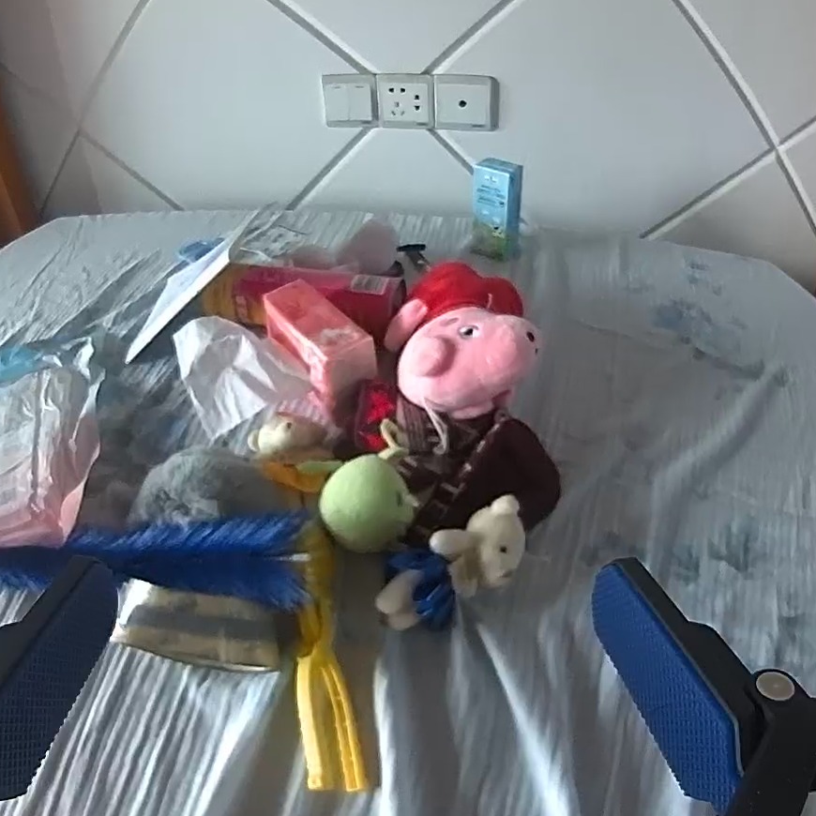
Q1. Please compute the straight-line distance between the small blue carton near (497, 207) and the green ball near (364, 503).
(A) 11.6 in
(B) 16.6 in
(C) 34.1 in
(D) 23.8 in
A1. (B)

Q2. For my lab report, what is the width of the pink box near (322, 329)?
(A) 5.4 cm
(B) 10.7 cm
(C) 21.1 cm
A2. (A)

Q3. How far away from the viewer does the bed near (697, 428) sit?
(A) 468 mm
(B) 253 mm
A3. (A)

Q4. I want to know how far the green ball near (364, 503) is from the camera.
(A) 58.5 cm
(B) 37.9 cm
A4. (B)

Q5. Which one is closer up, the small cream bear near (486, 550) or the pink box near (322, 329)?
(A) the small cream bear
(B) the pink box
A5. (A)

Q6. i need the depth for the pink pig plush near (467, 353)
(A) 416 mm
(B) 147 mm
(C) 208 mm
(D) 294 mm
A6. (A)

